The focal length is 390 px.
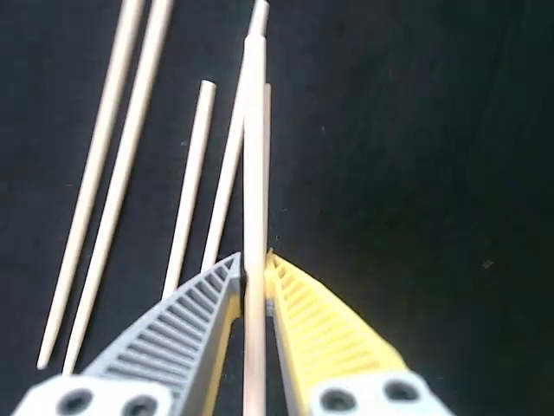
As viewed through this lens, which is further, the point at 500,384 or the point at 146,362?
the point at 500,384

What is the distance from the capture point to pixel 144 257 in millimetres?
202

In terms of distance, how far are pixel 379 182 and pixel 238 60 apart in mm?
89

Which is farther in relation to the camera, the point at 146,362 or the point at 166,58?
the point at 166,58

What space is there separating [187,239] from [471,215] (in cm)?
13.7

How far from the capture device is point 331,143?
0.188 m

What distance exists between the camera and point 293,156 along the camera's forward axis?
0.625ft

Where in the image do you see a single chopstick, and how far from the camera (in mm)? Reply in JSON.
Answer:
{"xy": [254, 156], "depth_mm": 137}

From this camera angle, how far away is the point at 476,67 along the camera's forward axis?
0.586 feet

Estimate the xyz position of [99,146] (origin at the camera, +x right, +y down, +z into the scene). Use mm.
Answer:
(-84, -29, 199)

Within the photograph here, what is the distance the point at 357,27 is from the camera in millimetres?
182

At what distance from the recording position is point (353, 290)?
193 millimetres

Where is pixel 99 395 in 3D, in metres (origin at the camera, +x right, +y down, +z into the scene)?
(-0.031, 0.035, 0.072)

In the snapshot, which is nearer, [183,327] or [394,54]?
[183,327]

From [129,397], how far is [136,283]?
138mm

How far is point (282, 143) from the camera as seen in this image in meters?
0.190

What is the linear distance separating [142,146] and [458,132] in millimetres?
151

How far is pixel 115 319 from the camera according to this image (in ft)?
0.673
